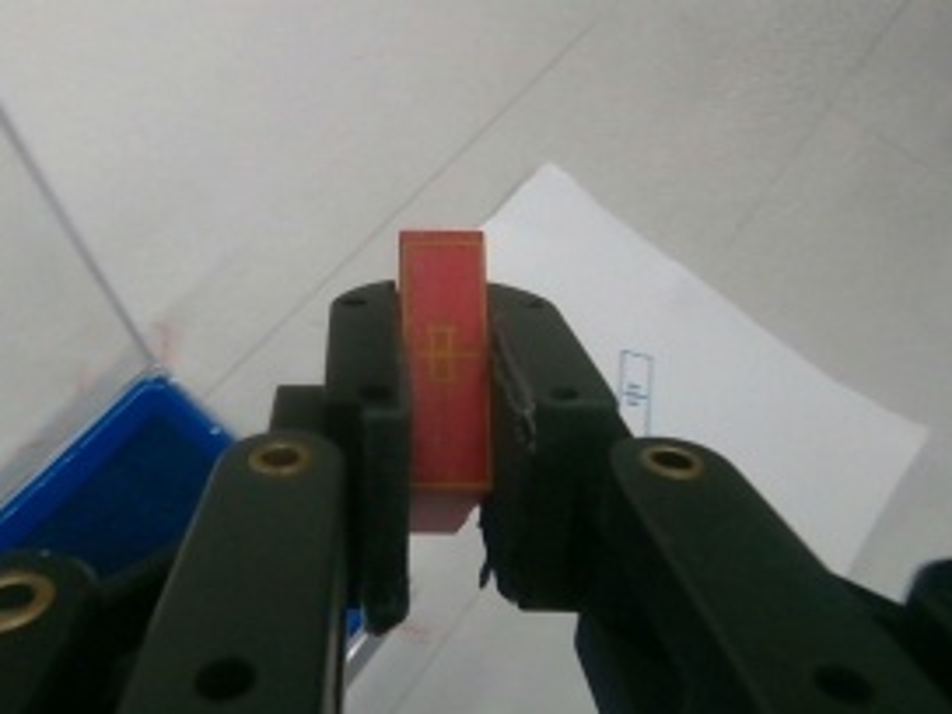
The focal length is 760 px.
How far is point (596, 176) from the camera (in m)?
0.263
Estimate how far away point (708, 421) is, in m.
0.226
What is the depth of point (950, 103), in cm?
30.3
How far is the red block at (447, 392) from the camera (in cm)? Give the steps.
Physical size ~ 4.3 cm
Edges: (440, 231), (454, 531)
Size in the image = sqrt((454 - 440)**2 + (531 - 231)**2) = 300 px
Distance from the camera = focal length * physical size / size in the image = 760 * 4.3 / 300 = 10.9 cm
